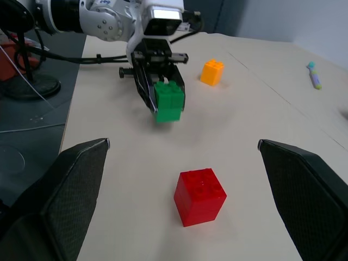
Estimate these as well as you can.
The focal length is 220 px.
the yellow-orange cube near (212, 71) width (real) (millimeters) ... 41
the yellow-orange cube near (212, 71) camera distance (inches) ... 16
